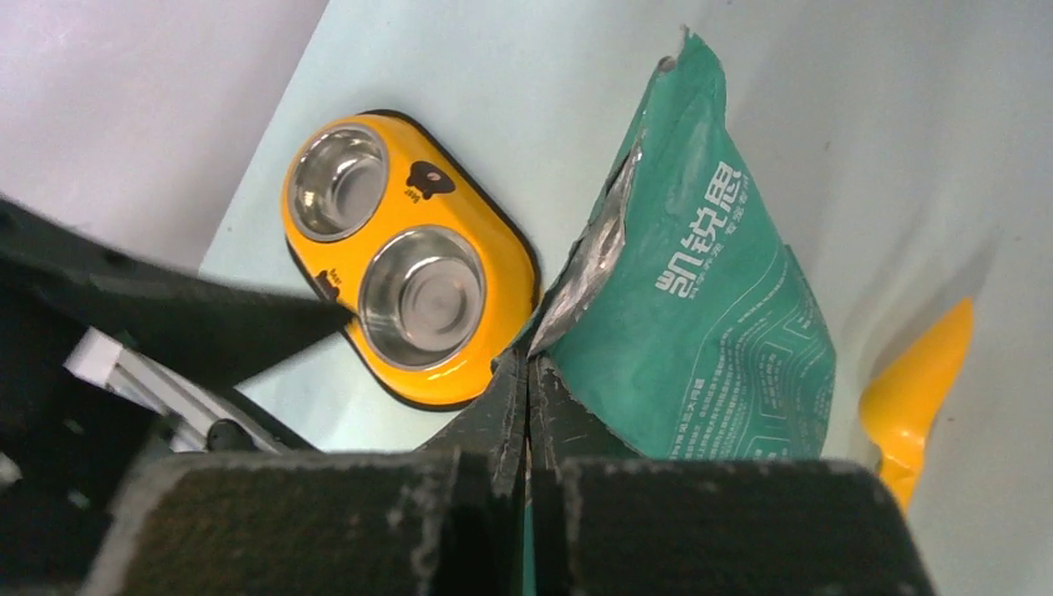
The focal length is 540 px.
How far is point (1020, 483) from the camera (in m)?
0.365
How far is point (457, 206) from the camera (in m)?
0.523
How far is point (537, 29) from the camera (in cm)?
57.2
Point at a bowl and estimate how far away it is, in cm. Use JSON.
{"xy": [422, 294], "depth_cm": 54.4}
